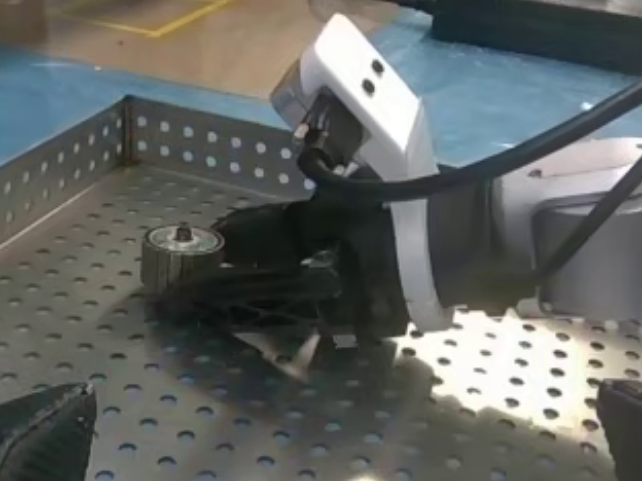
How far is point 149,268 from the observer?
1.112 feet

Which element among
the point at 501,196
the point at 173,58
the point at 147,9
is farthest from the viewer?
the point at 147,9

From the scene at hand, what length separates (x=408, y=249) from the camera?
0.288 metres

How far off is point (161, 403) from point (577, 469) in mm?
146

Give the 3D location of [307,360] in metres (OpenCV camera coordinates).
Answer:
(-0.006, 0.048, 0.311)

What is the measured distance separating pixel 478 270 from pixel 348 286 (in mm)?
46

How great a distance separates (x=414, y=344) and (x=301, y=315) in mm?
52

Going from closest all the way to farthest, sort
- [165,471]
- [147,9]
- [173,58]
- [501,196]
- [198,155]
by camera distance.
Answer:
[165,471] → [501,196] → [198,155] → [173,58] → [147,9]

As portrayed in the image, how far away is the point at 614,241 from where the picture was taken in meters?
0.276

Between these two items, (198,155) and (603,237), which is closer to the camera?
(603,237)

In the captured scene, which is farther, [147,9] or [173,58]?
[147,9]

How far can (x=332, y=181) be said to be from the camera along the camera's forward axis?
267mm

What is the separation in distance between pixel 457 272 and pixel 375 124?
61 mm

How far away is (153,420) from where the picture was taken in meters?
0.270

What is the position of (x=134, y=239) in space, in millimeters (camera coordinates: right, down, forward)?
(-90, 0, 385)

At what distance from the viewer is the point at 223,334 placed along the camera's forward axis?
32.1 centimetres

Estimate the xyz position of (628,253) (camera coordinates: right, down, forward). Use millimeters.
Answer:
(101, 5, 276)

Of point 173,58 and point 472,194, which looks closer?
point 472,194

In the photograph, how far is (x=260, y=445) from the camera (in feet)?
0.868

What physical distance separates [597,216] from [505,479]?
9.1 centimetres

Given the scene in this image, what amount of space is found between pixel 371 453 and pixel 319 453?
0.017 meters

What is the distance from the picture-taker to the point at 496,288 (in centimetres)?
29.4

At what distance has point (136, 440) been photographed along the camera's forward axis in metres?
0.259
